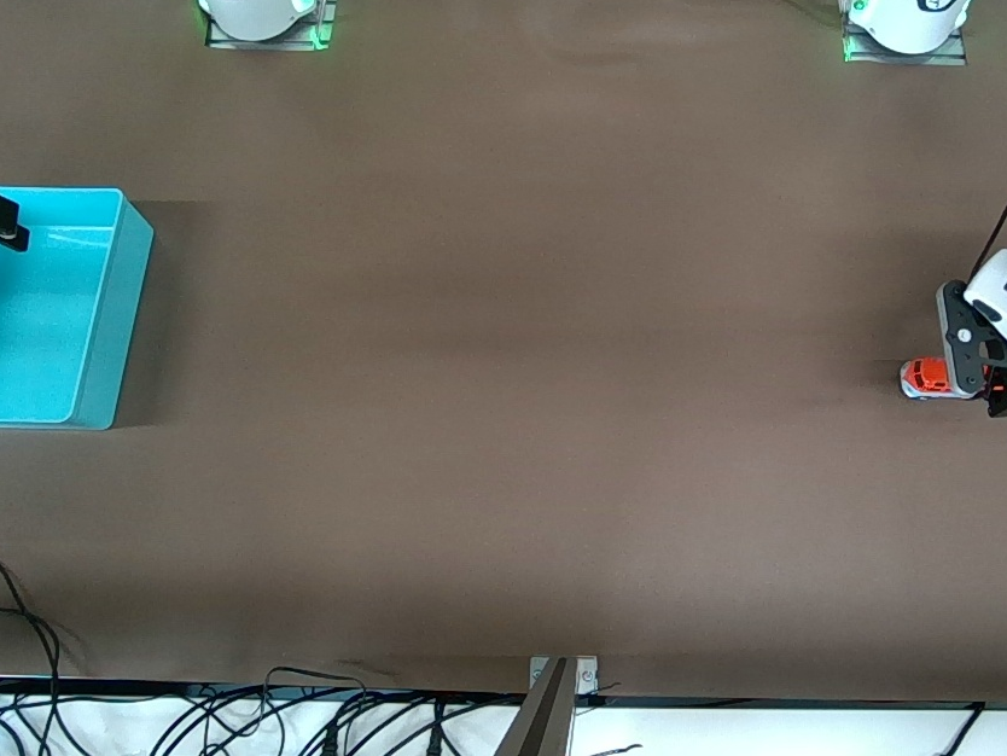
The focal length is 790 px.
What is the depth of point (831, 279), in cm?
112.6
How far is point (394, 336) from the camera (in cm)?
109.8
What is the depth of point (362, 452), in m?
1.044
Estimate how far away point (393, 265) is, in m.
1.137
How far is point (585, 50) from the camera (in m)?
1.235
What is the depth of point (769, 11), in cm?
125.8
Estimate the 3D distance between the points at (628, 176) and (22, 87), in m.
0.960
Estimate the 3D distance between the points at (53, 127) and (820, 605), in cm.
130.7
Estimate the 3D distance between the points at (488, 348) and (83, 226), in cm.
62.7
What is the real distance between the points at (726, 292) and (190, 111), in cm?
86.2
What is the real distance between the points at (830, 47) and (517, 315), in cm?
65.9
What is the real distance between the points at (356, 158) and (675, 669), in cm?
84.0
